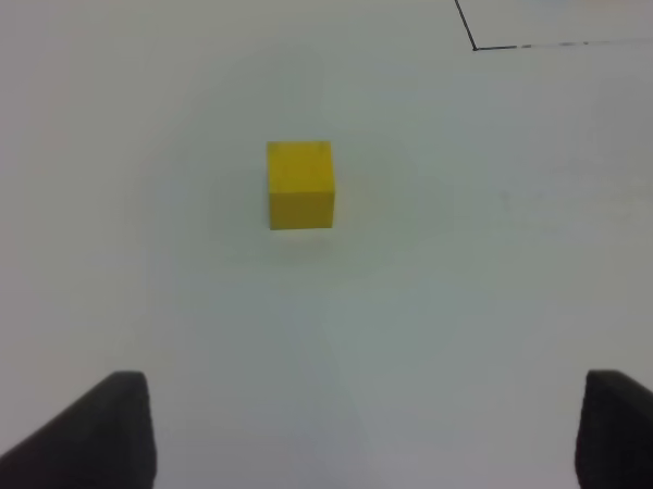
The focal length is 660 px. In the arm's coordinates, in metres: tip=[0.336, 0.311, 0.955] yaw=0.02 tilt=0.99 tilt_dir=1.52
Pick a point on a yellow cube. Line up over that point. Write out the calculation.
Yellow cube: at (299, 185)
Where the gripper would land: below the image
Gap right in the image ≈ -0.013 m
Gap up in the image ≈ 0.187 m
Image right, in the arm's axes = (cos(yaw), sin(yaw)) = (cos(0.02), sin(0.02)) = (1.000, 0.020)
Image up, in the arm's axes = (-sin(yaw), cos(yaw)) = (-0.020, 1.000)
Move = gap right · image right + gap up · image up = -0.013 · (1.000, 0.020) + 0.187 · (-0.020, 1.000) = (-0.017, 0.187) m
Goal = tip + move = (0.336, 0.311) + (-0.017, 0.187) = (0.319, 0.498) m
Distance to move = √((-0.017)² + 0.187²) = 0.188 m
Lined up already (within 0.02 m)? 0.188 ≥ 0.02, so no
